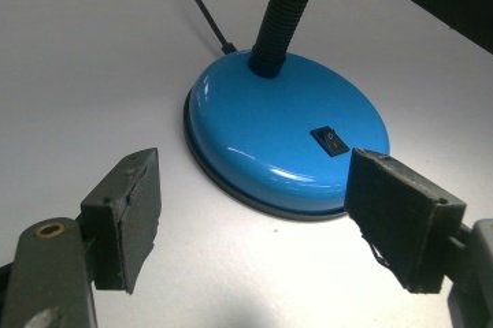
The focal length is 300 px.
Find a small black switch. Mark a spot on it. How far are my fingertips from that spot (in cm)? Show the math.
Where the fingertips would meet: pixel (250, 181), depth ≈ 11.2 cm
Small black switch: pixel (325, 134), depth ≈ 17.9 cm
Ahead = object depth - fingertip depth = 17.9 - 11.2 = 6.7 cm
Right of the fingertips ≈ 5.2 cm
Down from the fingertips ≈ -2.4 cm
Straight-line distance = sqrt(ahead^2 + right^2 + down^2) = sqrt(6.7^2 + 5.2^2 + (-2.4)^2) = 8.8 cm
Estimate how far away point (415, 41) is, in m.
0.373
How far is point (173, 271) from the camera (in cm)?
13.8
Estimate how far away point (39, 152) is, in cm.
16.2
